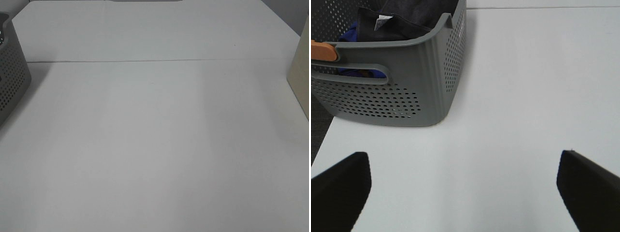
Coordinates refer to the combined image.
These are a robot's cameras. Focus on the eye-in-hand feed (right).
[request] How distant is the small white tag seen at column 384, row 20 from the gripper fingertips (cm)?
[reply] 38.5 cm
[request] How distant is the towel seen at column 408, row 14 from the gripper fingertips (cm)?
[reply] 44.5 cm
